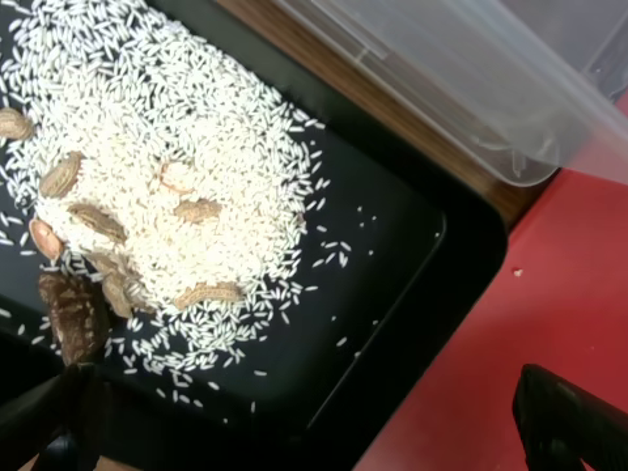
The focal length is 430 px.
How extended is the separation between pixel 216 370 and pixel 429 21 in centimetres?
20.4

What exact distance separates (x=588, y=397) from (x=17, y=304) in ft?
0.740

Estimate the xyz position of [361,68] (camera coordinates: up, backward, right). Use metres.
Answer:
(0.078, -0.199, 0.022)

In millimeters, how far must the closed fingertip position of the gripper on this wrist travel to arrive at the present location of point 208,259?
122

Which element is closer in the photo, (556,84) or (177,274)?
(556,84)

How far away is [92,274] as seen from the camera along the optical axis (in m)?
0.197

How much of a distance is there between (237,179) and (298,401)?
13.0 cm

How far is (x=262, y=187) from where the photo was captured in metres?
0.203

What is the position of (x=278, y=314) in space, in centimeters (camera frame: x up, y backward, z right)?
(-4.2, -22.3, -1.9)

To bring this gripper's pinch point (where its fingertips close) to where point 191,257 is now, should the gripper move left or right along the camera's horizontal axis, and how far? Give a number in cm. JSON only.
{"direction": "left", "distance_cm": 5.7}

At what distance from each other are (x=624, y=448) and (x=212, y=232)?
172 mm

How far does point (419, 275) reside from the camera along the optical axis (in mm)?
231

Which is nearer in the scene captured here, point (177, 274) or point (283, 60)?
point (283, 60)

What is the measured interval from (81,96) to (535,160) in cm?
21.9

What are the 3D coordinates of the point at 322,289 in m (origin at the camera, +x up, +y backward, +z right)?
(-0.029, -0.224, 0.004)

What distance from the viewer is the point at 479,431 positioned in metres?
0.270

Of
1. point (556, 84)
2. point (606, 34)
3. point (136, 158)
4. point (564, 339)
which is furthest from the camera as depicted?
point (564, 339)

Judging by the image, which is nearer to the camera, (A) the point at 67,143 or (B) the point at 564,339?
(A) the point at 67,143

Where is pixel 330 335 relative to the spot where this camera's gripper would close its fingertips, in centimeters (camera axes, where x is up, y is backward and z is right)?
(-2.1, -13.8, 1.0)

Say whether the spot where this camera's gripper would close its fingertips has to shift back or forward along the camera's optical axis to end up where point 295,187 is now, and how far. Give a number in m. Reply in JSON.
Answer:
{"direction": "forward", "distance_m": 0.112}

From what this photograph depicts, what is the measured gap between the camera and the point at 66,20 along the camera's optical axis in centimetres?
17.2

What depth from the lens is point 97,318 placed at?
0.623ft

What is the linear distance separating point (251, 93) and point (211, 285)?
93 mm

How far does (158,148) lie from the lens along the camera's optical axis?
0.622ft

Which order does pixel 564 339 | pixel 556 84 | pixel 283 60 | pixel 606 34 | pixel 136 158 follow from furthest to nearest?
pixel 564 339, pixel 606 34, pixel 136 158, pixel 283 60, pixel 556 84

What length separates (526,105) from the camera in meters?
0.208

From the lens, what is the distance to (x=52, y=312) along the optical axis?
0.590 feet
